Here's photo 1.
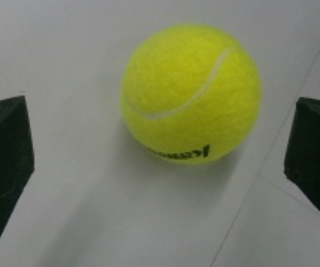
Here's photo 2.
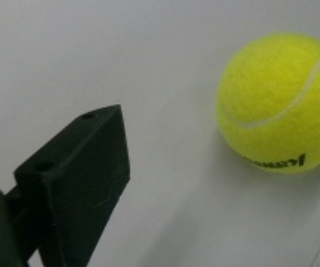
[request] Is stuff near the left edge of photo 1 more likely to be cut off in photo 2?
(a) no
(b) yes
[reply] a
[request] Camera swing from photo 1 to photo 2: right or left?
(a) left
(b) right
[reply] a
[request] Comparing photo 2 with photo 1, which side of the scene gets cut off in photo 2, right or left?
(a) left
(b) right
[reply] b
